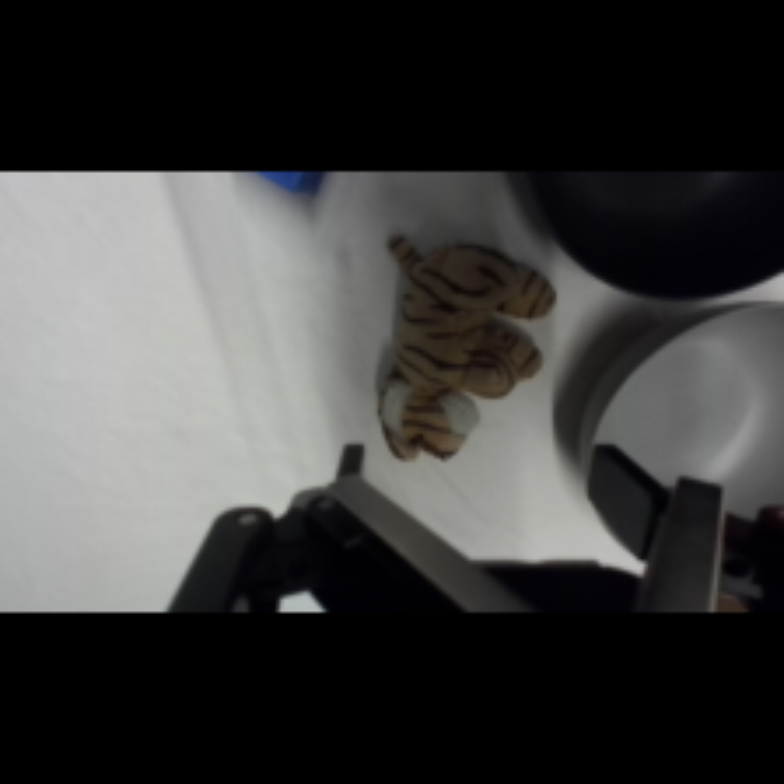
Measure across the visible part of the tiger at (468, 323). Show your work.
Real size ≈ 12.4 cm
Opposite edges: (460, 446), (474, 247)
Size in the image = √((474 - 460)² + (446 - 247)²) = 199 px
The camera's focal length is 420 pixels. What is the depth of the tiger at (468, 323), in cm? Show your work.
Depth = focal length · real size / size in the image = 420 · 12.4 / 199 = 26.2 cm
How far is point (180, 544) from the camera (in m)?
0.355
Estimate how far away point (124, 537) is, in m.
0.353
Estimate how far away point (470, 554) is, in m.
0.354
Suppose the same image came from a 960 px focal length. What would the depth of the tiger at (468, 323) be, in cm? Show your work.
Depth = focal length · real size / size in the image = 960 · 12.4 / 199 = 59.8 cm
